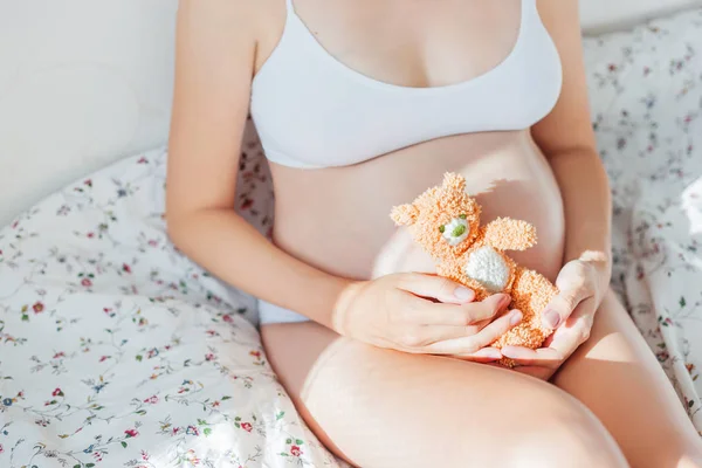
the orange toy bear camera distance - 105.2 cm.
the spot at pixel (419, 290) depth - 104.8 cm.
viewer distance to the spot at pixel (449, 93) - 111.5 cm.
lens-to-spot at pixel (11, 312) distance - 121.5 cm.
